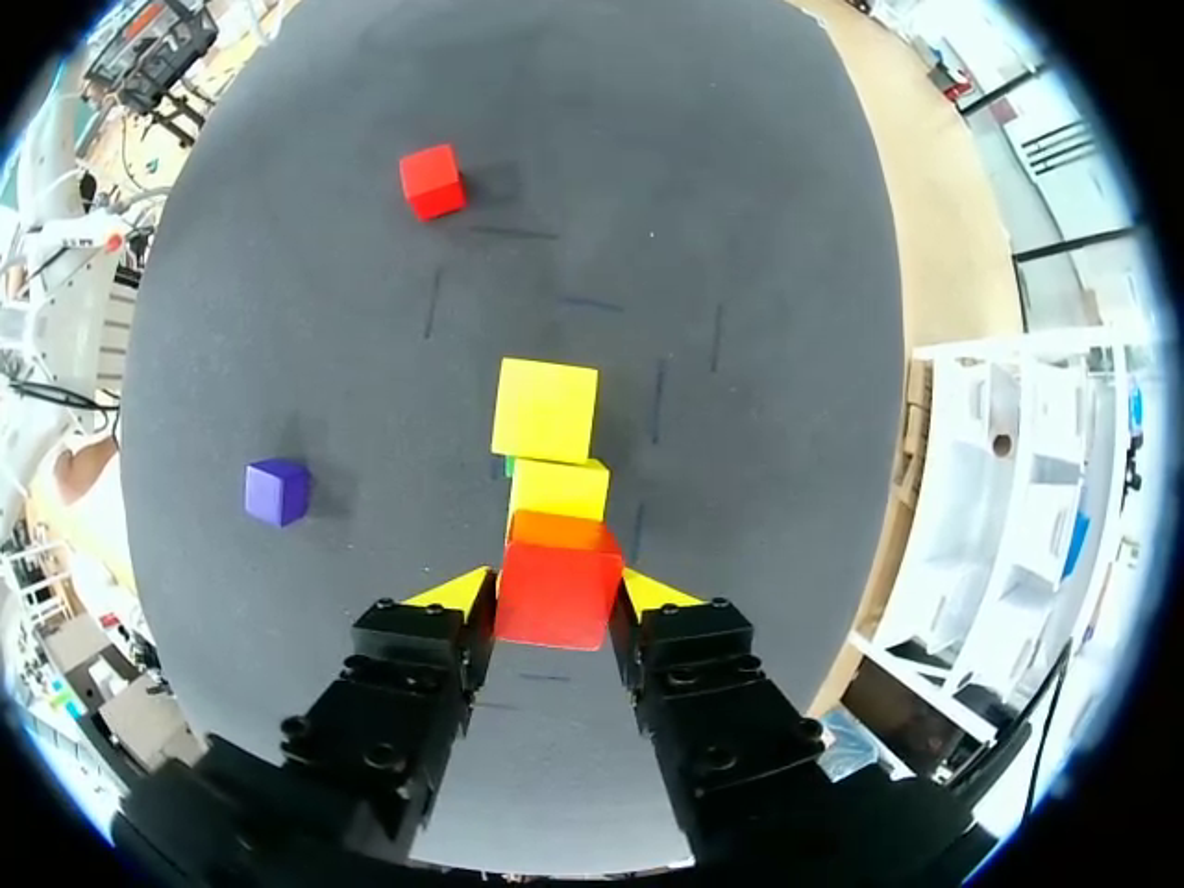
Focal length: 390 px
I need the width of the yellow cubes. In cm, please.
Best guess: 3.0 cm.
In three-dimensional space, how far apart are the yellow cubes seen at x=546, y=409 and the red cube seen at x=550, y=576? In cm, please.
About 5.2 cm, straight-line.
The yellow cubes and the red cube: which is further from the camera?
That would be the yellow cubes.
